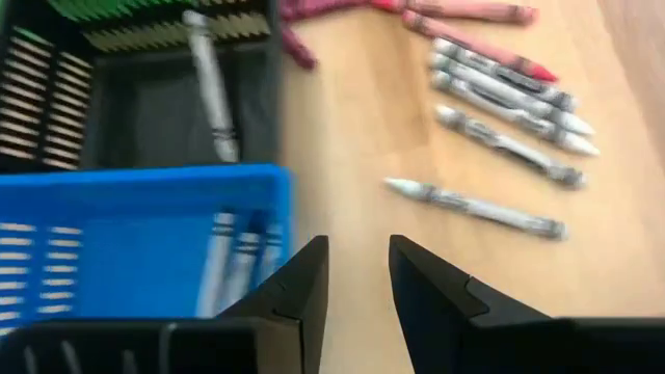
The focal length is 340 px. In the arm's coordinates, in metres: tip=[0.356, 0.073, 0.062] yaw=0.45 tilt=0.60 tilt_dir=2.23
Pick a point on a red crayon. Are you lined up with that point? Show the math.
Red crayon: pixel (421, 24)
Spot straight below the gripper: (370, 254)
Gap right in the image ~ 0.034 m
Gap up in the image ~ 0.132 m
Image right, in the arm's axes = (cos(yaw), sin(yaw)) = (cos(0.45), sin(0.45)) = (0.900, 0.435)
Image up, in the arm's axes = (-sin(yaw), cos(yaw)) = (-0.435, 0.900)
Move = gap right * image right + gap up * image up = 0.034 * (0.900, 0.435) + 0.132 * (-0.435, 0.900) = (-0.027, 0.134) m
New position = tip + move = (0.356, 0.073) + (-0.027, 0.134) = (0.329, 0.207) m
Distance to move = sqrt((-0.027)**2 + 0.134**2) = 0.137 m
Lined up (within 0.02 m)? 0.137 >= 0.02, so no
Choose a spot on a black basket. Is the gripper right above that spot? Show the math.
Black basket: pixel (102, 104)
Spot straight below the gripper: (370, 254)
Gap right in the image ~ -0.169 m
Gap up in the image ~ 0.095 m
Image right, in the arm's axes = (cos(yaw), sin(yaw)) = (cos(0.45), sin(0.45)) = (0.900, 0.435)
Image up, in the arm's axes = (-sin(yaw), cos(yaw)) = (-0.435, 0.900)
Move = gap right * image right + gap up * image up = -0.169 * (0.900, 0.435) + 0.095 * (-0.435, 0.900) = (-0.193, 0.012) m
New position = tip + move = (0.356, 0.073) + (-0.193, 0.012) = (0.163, 0.085) m
Distance to move = sqrt((-0.193)**2 + 0.012**2) = 0.193 m
Lined up (within 0.02 m)? 0.193 >= 0.02, so no
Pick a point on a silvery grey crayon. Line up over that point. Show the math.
Silvery grey crayon: pixel (543, 91)
Spot straight below the gripper: (370, 254)
Gap right in the image ~ 0.095 m
Gap up in the image ~ 0.084 m
Image right, in the arm's axes = (cos(yaw), sin(yaw)) = (cos(0.45), sin(0.45)) = (0.900, 0.435)
Image up, in the arm's axes = (-sin(yaw), cos(yaw)) = (-0.435, 0.900)
Move = gap right * image right + gap up * image up = 0.095 * (0.900, 0.435) + 0.084 * (-0.435, 0.900) = (0.049, 0.117) m
New position = tip + move = (0.356, 0.073) + (0.049, 0.117) = (0.405, 0.190) m
Distance to move = sqrt(0.049**2 + 0.117**2) = 0.127 m
Lined up to begin with (within 0.02 m)? 0.127 >= 0.02, so no
